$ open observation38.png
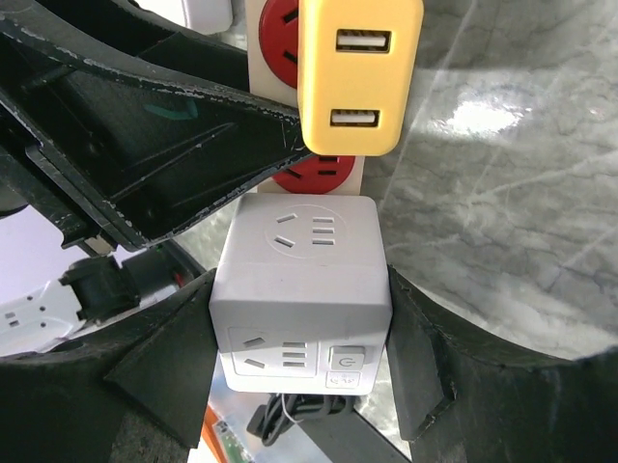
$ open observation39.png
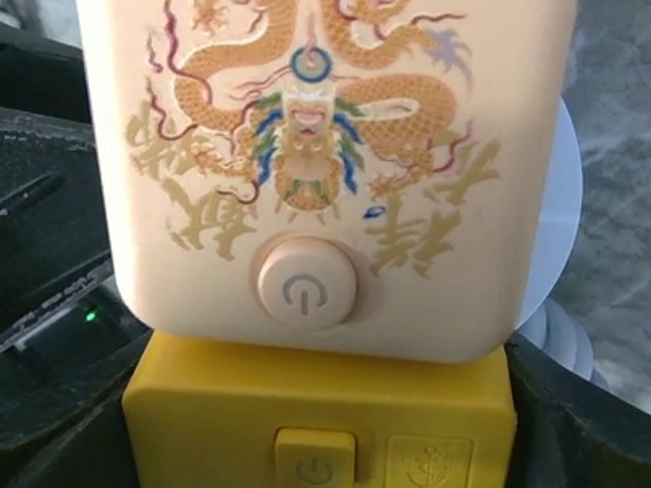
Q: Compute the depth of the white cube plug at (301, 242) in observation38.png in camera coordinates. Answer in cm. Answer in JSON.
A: {"value_cm": 13.7}
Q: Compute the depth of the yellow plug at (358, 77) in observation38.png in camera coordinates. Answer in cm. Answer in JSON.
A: {"value_cm": 10.2}
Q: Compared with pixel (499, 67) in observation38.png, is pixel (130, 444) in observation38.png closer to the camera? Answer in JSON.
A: {"value": true}
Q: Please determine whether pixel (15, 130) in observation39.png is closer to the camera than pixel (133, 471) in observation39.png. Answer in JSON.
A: {"value": false}
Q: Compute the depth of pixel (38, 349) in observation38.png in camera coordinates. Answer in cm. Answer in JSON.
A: {"value_cm": 42.9}
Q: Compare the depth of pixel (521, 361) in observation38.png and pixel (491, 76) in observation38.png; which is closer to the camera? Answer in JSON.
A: {"value": "pixel (521, 361) in observation38.png"}
